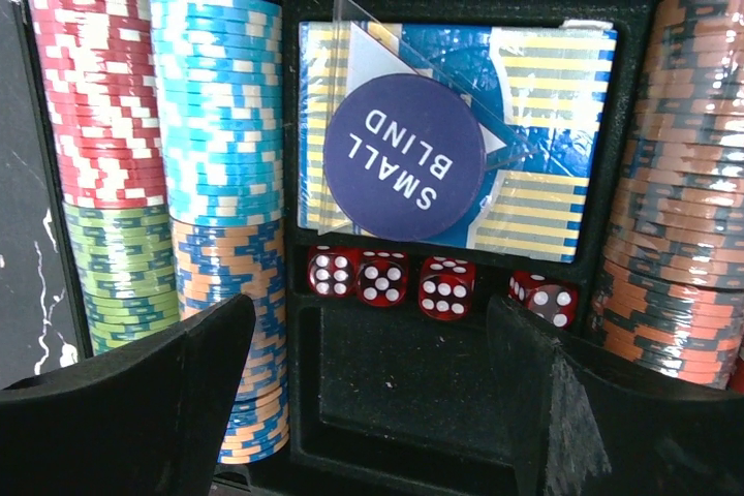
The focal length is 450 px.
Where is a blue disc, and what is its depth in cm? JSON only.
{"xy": [162, 47], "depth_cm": 12.7}
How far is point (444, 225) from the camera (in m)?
0.13
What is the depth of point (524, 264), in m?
0.14
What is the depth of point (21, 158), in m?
0.21
